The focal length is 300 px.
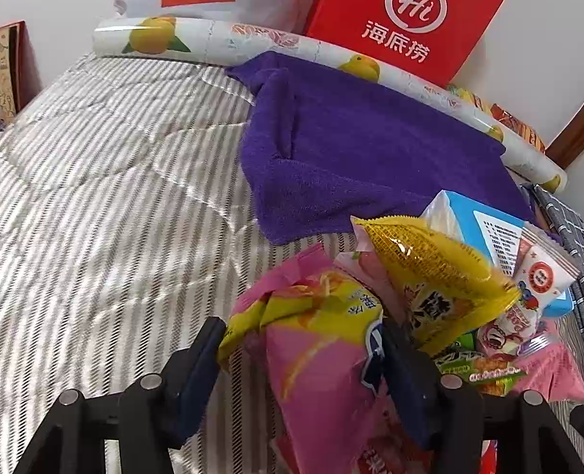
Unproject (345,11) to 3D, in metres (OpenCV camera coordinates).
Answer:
(0.065, -0.288, 0.296)

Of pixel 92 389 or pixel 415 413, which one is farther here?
pixel 92 389

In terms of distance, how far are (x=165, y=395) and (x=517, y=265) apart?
0.522ft

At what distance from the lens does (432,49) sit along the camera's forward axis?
1.057 ft

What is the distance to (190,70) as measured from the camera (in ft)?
0.952

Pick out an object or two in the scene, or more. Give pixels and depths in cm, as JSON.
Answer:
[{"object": "red paper bag", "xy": [408, 2], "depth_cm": 27.1}, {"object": "fruit-print roll", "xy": [306, 51], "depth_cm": 29.1}, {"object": "purple towel", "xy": [364, 153], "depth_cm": 27.2}, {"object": "yellow packet", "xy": [442, 284], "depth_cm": 12.6}]

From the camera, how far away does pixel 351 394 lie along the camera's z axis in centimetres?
8.7

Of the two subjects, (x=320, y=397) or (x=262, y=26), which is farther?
(x=262, y=26)

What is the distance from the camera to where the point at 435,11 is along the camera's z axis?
0.273 meters

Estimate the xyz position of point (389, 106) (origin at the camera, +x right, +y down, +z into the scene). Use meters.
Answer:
(0.120, -0.164, 0.332)

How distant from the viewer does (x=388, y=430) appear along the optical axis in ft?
0.390

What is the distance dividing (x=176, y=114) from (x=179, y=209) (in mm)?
112

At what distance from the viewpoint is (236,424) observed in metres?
0.118

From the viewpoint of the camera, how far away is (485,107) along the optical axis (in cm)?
44.5

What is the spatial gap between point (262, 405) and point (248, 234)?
4.00 inches

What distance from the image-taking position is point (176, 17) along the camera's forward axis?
257 millimetres

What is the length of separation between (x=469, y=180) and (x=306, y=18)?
307mm

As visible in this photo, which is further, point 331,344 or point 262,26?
point 262,26
